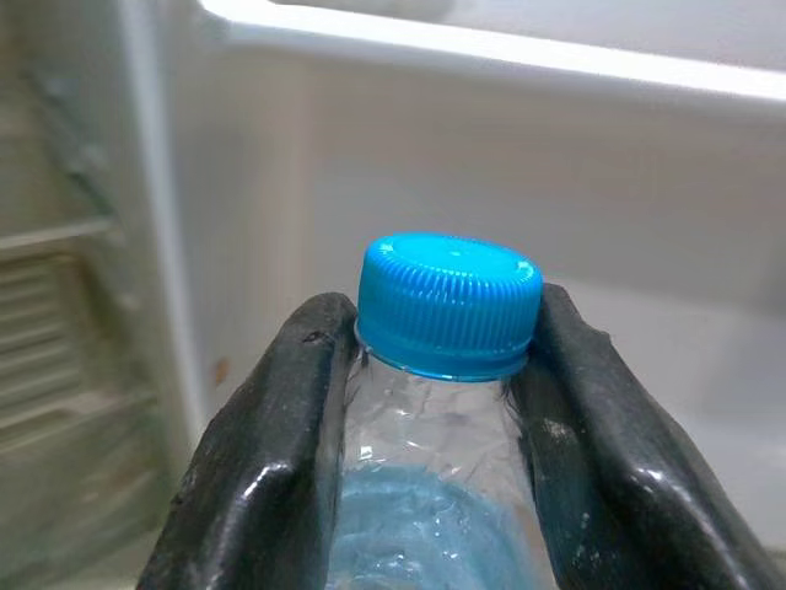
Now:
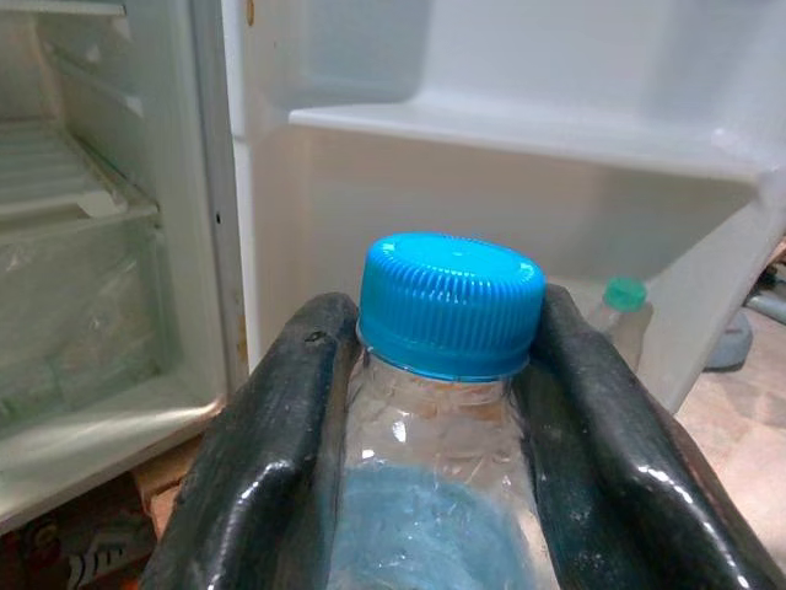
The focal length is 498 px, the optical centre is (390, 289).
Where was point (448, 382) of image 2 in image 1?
moved
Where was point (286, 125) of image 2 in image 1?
hidden
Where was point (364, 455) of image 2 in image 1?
moved
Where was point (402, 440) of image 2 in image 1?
moved
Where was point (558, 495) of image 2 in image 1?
on the gripper
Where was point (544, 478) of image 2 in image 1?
on the gripper
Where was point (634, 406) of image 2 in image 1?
on the gripper
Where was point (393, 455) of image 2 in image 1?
moved
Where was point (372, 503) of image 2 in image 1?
moved
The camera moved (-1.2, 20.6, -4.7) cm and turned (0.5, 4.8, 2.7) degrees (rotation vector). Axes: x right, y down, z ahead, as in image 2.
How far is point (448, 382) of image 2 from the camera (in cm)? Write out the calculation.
In image 1: it moved, so can't triangulate
Estimated depth ≈ 7.8 cm
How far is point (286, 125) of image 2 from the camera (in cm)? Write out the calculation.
In image 1: hidden, so can't triangulate
Estimated depth ≈ 31.3 cm
